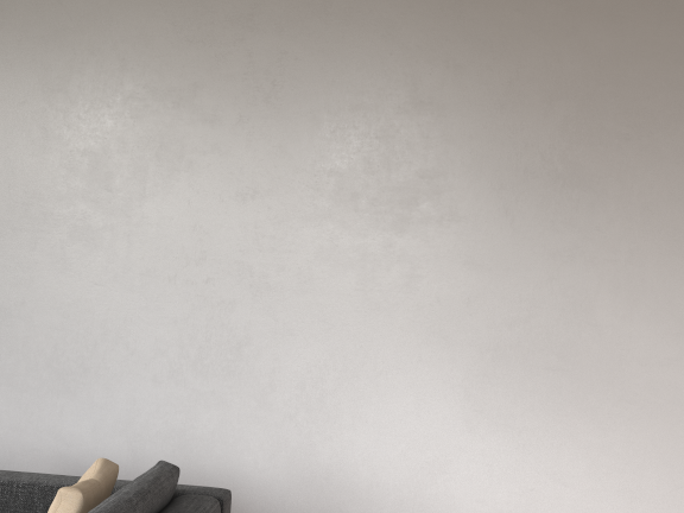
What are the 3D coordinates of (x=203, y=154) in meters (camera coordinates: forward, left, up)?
(5.51, 0.71, 0.53)

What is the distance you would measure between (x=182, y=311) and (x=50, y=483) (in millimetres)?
1311

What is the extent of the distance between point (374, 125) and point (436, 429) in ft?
5.25

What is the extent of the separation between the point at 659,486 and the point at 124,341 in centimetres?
285

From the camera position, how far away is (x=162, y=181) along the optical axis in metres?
5.52

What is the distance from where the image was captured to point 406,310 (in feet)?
17.8

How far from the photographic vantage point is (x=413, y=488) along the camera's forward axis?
5.40m

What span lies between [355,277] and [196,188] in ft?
3.09

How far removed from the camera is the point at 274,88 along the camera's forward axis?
5.49 metres

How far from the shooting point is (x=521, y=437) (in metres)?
5.37

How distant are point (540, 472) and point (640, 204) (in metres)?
1.47

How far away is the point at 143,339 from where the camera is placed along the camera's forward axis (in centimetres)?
551

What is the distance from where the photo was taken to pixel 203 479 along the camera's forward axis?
5.47 m

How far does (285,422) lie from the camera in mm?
5450

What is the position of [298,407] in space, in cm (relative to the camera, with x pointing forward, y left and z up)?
(544, 22, -77)

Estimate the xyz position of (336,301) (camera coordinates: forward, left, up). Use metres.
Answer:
(5.44, 0.03, -0.23)

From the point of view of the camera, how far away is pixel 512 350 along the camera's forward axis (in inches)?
212

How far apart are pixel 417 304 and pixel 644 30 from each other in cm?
186
